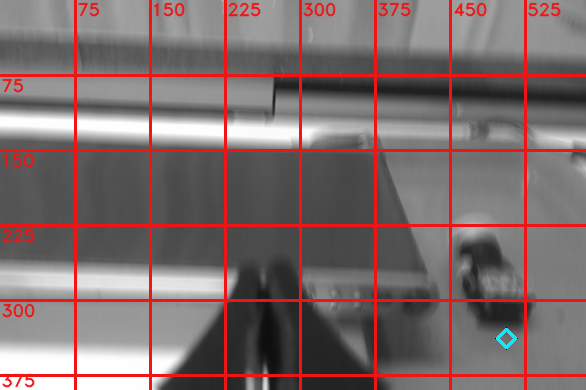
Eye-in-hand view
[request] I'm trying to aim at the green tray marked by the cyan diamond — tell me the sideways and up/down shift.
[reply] right by 16.0 centimetres and down by 15.6 centimetres
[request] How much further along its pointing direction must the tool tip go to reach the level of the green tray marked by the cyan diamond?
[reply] roughly 17.6 centimetres
